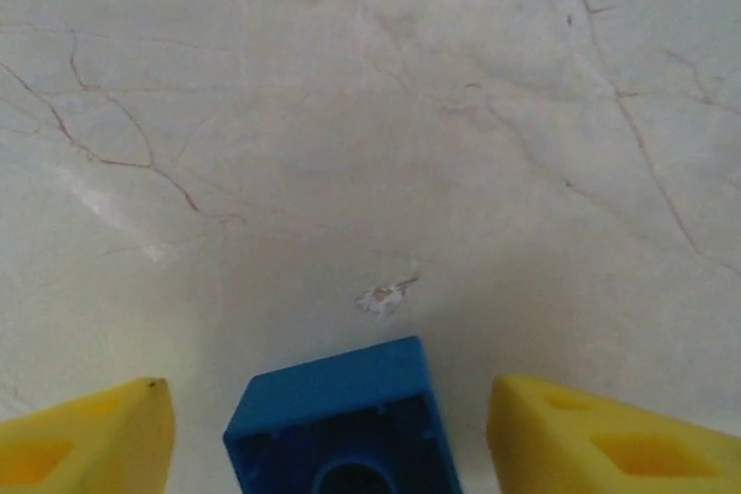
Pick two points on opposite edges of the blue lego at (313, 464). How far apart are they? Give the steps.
Real size: about 3.2 cm
Edge pixels: (238, 484), (444, 431)
Size in the image = sqrt((444 - 238)^2 + (484 - 431)^2) = 213 px
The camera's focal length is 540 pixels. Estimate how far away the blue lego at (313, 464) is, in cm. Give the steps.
Depth = focal length * real size / size in the image = 540 * 3.2 / 213 = 8.1 cm
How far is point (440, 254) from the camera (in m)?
0.096
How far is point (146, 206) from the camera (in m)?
0.100
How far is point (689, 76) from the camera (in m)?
0.089
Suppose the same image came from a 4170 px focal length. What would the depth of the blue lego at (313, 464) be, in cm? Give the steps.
Depth = focal length * real size / size in the image = 4170 * 3.2 / 213 = 62.6 cm
